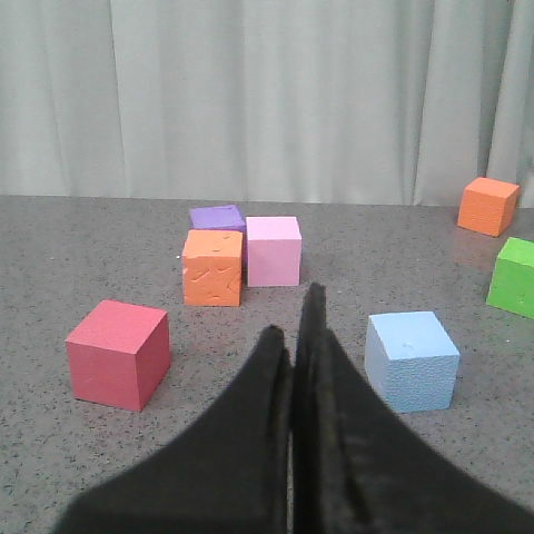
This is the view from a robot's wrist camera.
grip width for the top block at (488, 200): 0.077m.
